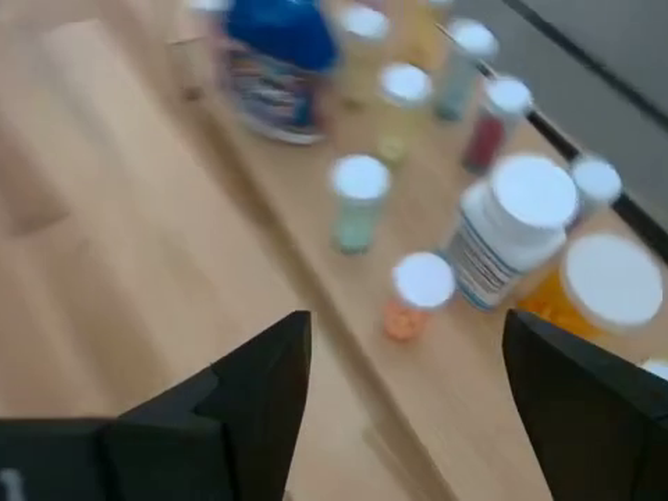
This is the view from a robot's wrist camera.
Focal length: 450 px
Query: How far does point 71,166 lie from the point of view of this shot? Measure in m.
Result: 0.344 m
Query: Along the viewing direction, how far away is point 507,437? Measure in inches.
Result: 8.7 in
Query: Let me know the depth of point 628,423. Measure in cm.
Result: 5.7 cm
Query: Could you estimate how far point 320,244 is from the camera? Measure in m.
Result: 0.270 m
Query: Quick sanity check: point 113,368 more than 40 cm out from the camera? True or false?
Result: false
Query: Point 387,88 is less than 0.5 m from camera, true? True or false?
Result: true
